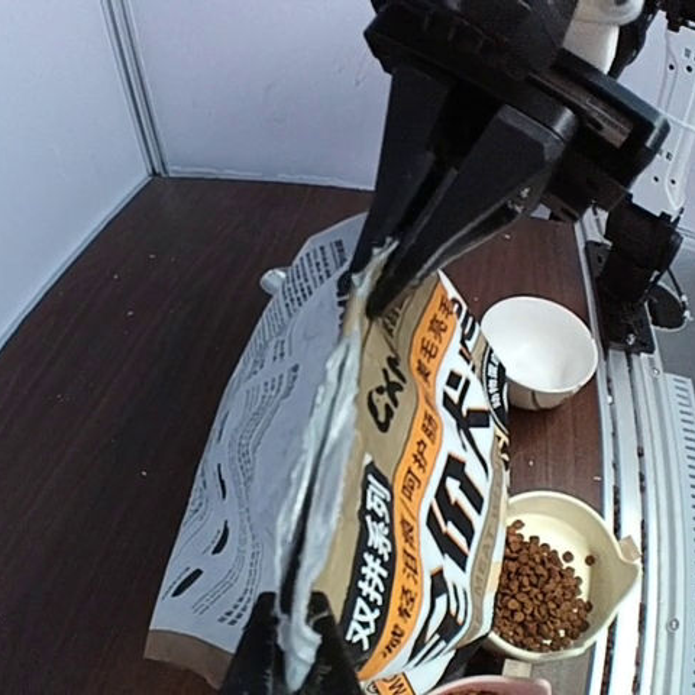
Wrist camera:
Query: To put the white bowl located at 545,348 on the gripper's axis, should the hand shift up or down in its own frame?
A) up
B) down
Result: B
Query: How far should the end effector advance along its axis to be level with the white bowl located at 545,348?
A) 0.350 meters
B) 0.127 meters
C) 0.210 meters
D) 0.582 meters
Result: A
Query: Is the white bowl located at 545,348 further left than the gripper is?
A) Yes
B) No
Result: B
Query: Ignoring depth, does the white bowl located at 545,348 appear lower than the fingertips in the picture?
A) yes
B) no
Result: B
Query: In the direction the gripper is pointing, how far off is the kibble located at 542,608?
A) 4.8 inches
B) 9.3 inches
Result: A
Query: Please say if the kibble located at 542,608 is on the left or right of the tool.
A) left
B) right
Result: B
